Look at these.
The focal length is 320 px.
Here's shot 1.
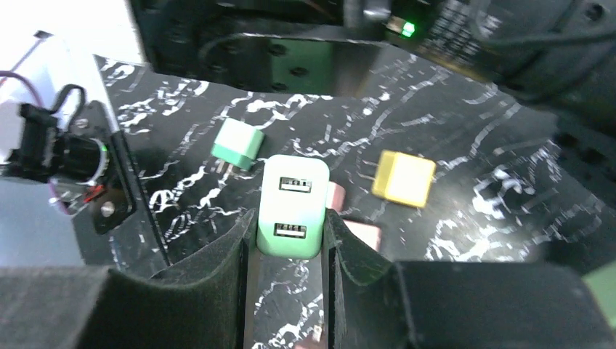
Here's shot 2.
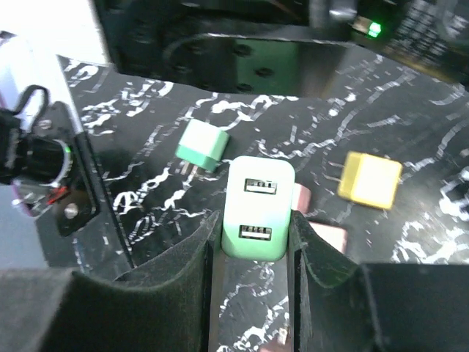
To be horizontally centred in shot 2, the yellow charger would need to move left.
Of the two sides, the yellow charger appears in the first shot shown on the right.
